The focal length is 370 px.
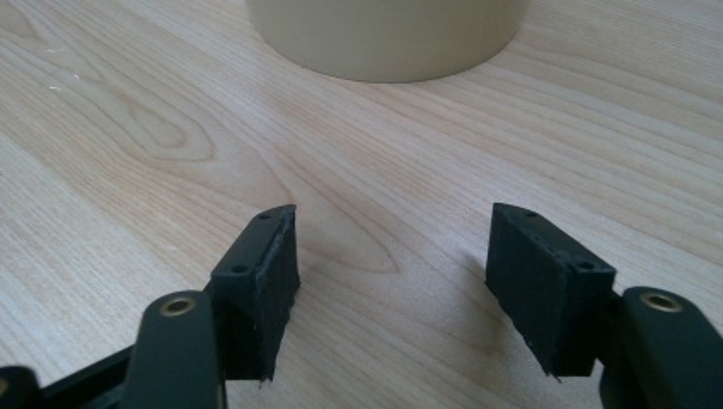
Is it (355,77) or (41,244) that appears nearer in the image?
(41,244)

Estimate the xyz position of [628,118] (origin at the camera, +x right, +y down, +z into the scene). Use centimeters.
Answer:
(10.2, -3.3, 14.0)

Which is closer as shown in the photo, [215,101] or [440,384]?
[440,384]

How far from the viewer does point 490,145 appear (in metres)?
0.134

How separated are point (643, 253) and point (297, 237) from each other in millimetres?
106

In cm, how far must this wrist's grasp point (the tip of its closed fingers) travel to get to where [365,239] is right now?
0.9

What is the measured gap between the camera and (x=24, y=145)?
0.135 m

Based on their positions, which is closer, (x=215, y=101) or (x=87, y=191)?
(x=87, y=191)

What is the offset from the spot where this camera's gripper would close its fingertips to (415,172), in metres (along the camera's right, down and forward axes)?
(0.010, -0.017, 0.015)

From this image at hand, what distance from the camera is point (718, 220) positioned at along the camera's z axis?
0.384 feet

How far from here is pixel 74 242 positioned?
0.114 m

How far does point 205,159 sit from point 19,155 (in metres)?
0.068

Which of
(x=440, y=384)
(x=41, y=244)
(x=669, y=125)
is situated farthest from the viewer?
(x=669, y=125)

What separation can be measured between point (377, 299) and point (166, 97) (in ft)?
0.381

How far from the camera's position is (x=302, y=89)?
0.149 meters

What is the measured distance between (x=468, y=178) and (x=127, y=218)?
0.371ft

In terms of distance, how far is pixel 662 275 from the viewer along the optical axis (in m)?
0.108

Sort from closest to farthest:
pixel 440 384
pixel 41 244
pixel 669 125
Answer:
1. pixel 440 384
2. pixel 41 244
3. pixel 669 125

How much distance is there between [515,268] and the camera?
0.078 meters

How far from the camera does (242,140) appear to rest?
0.445 feet

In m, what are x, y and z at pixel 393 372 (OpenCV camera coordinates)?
(0.008, 0.043, 0.095)

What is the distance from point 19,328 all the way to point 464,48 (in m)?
0.169

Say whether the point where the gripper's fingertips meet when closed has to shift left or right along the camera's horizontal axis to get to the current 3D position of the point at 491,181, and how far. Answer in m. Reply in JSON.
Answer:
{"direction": "right", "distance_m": 0.036}

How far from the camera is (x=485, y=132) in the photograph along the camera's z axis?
137mm

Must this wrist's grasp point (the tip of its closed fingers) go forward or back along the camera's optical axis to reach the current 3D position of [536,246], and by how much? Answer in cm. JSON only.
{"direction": "back", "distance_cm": 4.1}

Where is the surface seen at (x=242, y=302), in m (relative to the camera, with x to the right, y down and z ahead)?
(-0.020, 0.017, 0.064)
